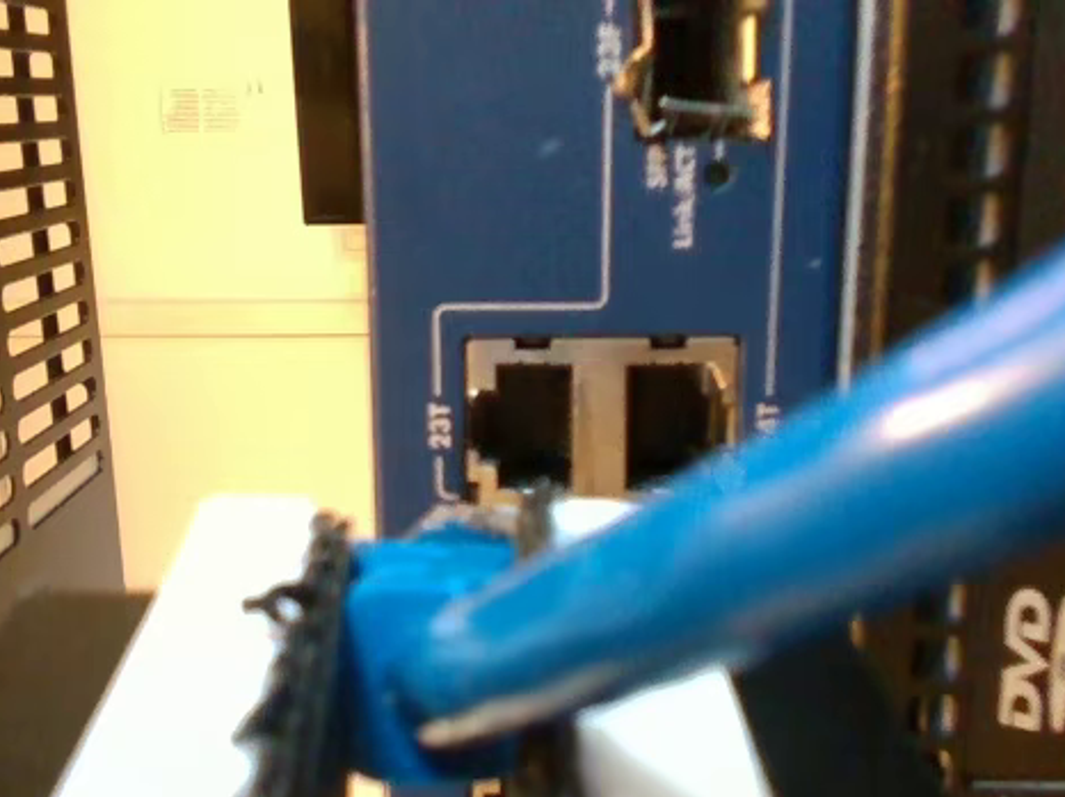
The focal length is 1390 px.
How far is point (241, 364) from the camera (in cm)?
268.8
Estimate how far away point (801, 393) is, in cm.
13.2
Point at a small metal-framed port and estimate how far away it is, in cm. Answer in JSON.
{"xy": [691, 81], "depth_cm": 12.5}
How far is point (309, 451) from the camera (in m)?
2.656
